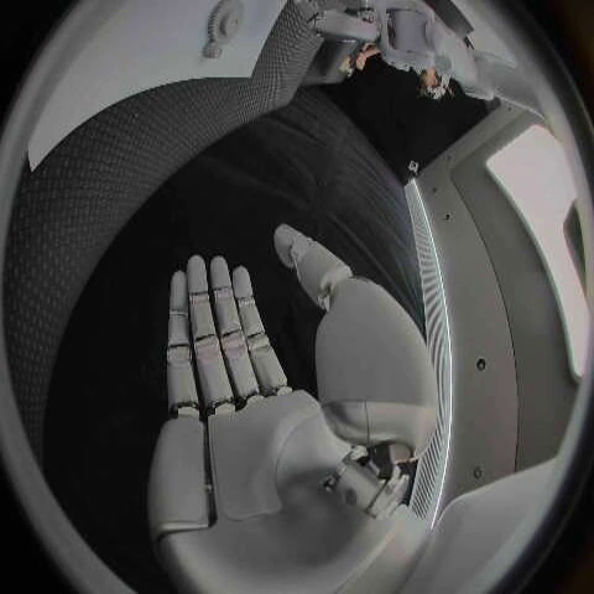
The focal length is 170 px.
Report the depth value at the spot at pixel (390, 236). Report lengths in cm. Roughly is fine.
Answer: 147 centimeters
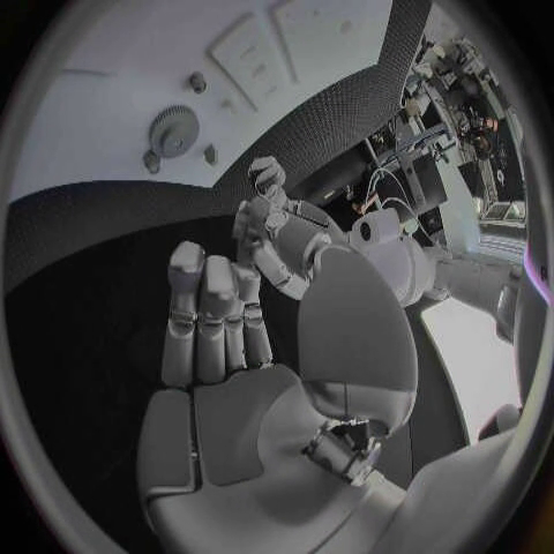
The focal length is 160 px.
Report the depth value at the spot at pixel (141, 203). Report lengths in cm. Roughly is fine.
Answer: 20 centimeters
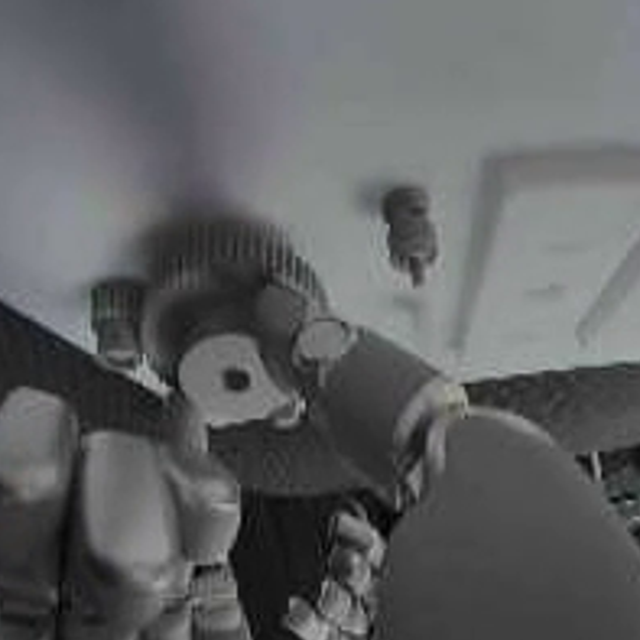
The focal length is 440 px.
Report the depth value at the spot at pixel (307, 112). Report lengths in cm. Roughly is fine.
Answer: 10 centimeters
